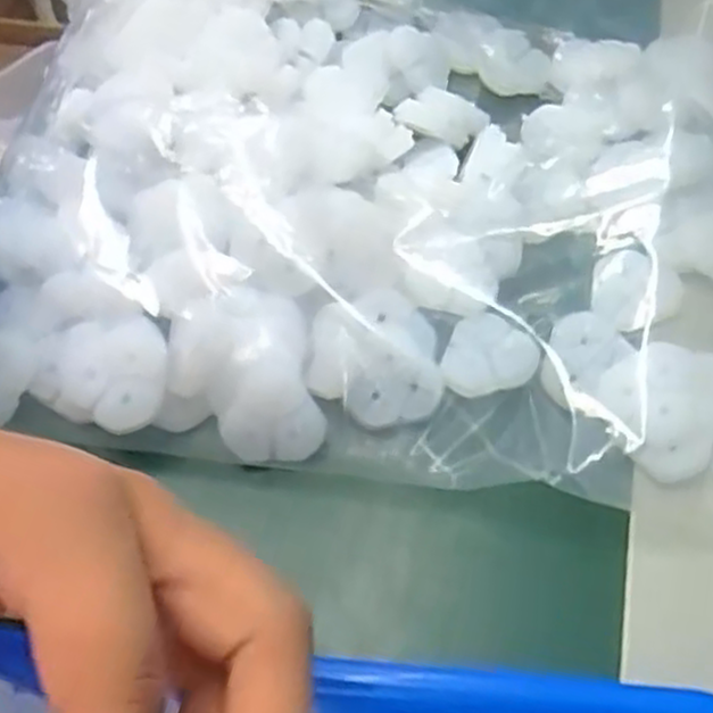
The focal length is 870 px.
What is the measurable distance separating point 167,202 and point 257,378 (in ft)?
0.31

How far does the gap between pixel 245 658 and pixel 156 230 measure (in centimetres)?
21.8

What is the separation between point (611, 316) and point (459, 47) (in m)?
0.18

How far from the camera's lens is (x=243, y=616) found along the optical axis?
199mm

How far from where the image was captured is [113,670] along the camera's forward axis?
170 millimetres

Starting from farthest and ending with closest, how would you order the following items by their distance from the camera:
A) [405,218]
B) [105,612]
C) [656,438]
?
[405,218] > [656,438] > [105,612]

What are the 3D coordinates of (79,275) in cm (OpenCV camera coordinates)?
(-10.0, -3.0, 32.7)

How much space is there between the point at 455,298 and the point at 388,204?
4.7 centimetres

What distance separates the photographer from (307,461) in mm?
322

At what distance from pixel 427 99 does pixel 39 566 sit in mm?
275

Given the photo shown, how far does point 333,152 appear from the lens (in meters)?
0.35

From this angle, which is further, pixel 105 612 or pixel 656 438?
pixel 656 438

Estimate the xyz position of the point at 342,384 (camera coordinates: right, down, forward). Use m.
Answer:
(-0.004, 0.010, 0.328)

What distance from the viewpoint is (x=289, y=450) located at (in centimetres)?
32.0

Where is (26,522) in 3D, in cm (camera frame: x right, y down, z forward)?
(-6.7, 3.4, 18.7)

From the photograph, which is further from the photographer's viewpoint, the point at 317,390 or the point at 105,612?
the point at 317,390

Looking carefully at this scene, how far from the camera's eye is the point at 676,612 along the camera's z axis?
0.31 metres

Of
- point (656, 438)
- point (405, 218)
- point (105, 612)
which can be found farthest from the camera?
point (405, 218)

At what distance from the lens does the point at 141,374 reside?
322 millimetres

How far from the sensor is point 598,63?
403mm

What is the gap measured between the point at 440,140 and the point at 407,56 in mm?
55

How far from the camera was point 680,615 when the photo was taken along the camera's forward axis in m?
0.31

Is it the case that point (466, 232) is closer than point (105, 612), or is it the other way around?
point (105, 612)
